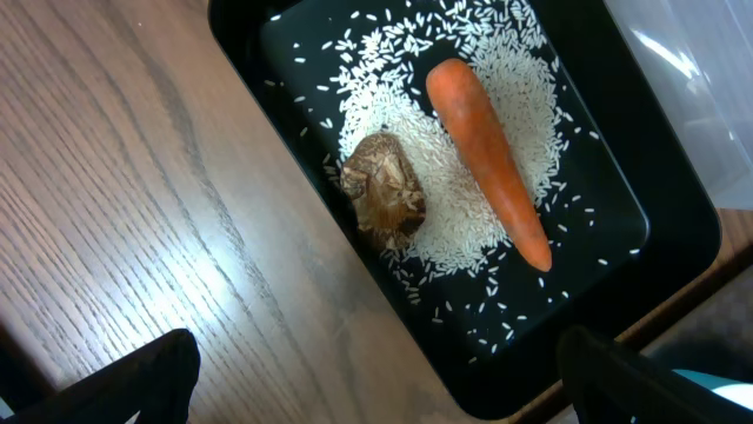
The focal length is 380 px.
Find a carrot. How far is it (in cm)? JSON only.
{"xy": [459, 95], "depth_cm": 20.8}
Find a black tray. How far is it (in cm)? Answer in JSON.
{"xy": [637, 183], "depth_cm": 25.0}
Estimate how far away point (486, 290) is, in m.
0.245
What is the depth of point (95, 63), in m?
0.210
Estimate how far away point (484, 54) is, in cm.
23.7
